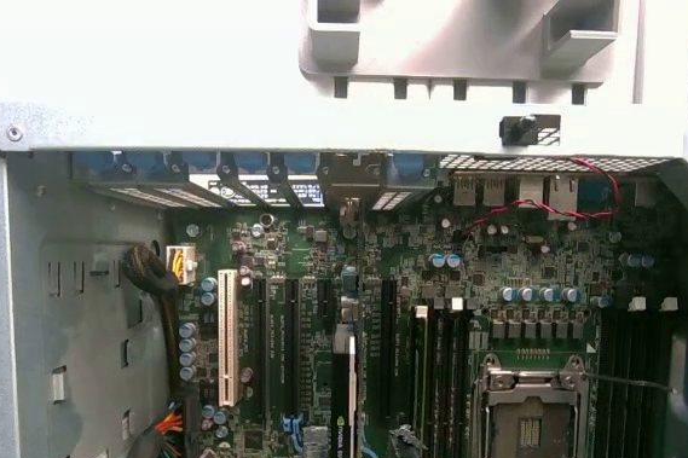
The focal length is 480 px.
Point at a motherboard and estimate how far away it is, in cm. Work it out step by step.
Pixel: (449, 317)
Opposite edges: (202, 401), (618, 356)
Apparent size = sqrt((618 - 202)^2 + (401 - 356)^2) = 418 px
Real size: about 27.3 cm
Depth = focal length * real size / apparent size = 480 * 27.3 / 418 = 31.3 cm
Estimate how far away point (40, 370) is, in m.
0.179
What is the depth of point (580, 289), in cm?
30.6
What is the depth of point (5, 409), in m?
0.165
